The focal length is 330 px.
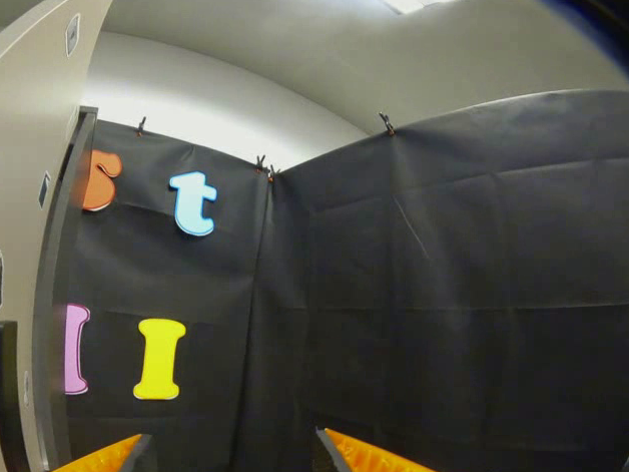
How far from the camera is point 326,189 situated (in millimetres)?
1126

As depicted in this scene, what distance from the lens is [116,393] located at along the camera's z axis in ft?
2.519

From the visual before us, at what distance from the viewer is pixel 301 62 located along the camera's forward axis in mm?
1617

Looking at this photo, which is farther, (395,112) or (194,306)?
(395,112)

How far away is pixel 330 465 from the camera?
0.099m

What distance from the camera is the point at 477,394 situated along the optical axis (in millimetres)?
565

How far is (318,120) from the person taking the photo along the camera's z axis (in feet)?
6.363

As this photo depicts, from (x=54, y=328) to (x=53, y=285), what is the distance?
0.088 metres

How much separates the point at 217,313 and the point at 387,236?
0.703 meters

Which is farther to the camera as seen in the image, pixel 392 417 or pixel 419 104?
pixel 419 104

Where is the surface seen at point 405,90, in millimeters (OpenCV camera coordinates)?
(619, -1036, 1775)

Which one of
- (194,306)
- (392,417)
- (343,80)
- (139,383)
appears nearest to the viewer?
(392,417)

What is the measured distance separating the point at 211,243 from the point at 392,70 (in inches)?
59.90

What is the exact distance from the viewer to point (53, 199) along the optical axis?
33.6 cm

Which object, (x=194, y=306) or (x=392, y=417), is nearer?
(x=392, y=417)

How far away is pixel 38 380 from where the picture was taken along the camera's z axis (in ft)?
0.832

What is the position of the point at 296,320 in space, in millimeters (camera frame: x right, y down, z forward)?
(-53, 320, 1045)

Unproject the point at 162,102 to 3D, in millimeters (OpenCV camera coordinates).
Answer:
(-586, -677, 1150)

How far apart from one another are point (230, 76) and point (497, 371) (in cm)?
181.3

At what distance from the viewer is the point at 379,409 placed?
716 millimetres

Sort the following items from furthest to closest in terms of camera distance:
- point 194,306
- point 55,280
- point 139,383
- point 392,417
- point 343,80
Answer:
point 343,80 → point 194,306 → point 139,383 → point 392,417 → point 55,280

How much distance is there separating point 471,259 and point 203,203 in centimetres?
95.5

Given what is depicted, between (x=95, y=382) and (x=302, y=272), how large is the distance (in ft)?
2.694
